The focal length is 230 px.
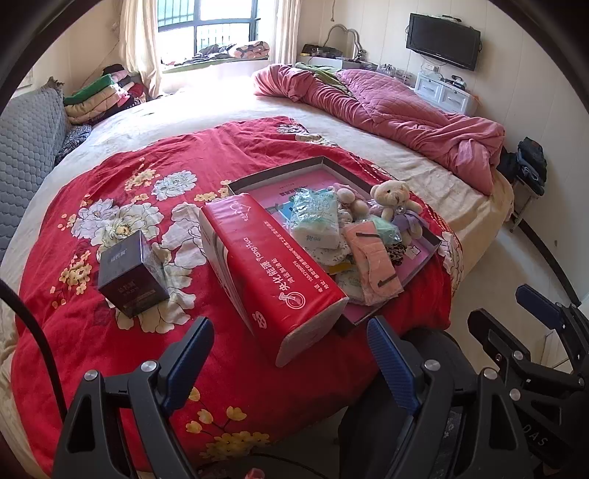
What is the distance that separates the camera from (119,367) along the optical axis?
19.2 centimetres

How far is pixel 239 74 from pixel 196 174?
2.784m

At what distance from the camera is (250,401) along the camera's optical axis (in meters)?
0.195

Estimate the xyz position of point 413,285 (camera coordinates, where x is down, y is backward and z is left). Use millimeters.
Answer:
(40, -293, -175)

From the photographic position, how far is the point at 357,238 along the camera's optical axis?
248mm

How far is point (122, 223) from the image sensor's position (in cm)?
34.2

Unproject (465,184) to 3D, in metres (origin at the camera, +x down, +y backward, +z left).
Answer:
(-0.228, -0.527, -0.540)

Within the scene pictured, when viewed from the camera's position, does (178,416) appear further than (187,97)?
No

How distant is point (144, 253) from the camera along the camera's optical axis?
237mm

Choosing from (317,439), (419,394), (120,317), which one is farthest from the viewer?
(317,439)

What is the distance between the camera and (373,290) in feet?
0.757

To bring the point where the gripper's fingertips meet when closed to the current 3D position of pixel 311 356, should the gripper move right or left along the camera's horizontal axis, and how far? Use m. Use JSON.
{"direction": "right", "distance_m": 0.021}

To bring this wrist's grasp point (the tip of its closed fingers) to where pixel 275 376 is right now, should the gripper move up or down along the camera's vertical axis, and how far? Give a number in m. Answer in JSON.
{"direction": "down", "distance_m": 0.089}

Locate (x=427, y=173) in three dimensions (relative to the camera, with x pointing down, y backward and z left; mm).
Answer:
(-241, -530, -387)

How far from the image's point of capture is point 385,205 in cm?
31.3

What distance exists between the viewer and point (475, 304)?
0.849m

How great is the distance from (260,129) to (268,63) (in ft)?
8.991

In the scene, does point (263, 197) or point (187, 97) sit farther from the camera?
point (187, 97)

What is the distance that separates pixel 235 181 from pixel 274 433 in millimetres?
377

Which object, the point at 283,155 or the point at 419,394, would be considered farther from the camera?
the point at 283,155

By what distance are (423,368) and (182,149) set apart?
677mm

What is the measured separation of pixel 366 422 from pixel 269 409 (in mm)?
115

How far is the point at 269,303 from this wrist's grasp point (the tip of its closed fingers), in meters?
0.047

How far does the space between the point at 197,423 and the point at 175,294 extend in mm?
164

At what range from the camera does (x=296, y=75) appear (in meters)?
0.808

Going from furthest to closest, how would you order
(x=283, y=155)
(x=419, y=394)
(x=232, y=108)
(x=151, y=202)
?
(x=232, y=108) → (x=283, y=155) → (x=151, y=202) → (x=419, y=394)

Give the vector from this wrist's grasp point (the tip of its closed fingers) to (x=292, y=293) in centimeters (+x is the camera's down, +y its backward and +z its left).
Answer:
(-0.6, -5.1, -0.1)
